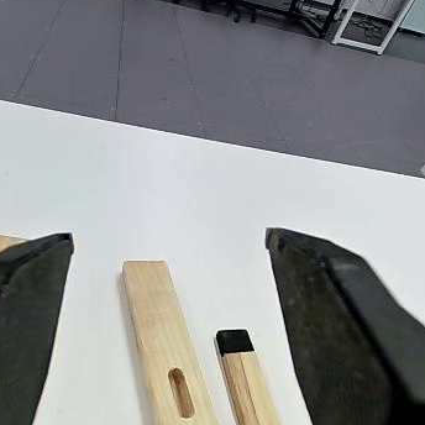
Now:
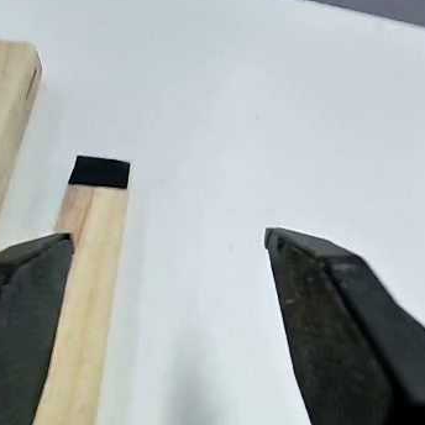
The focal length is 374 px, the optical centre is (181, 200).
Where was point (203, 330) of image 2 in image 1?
hidden
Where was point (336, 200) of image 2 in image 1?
hidden
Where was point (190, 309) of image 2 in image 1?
hidden
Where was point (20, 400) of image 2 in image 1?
on the gripper
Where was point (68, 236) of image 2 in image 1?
on the gripper
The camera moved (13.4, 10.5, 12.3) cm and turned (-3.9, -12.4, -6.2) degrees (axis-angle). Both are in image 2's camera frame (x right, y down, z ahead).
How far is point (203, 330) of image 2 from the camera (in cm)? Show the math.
Match in image 1: hidden, so can't triangulate
Estimated depth ≈ 14.3 cm
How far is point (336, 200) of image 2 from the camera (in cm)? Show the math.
Match in image 1: hidden, so can't triangulate
Estimated depth ≈ 19.7 cm
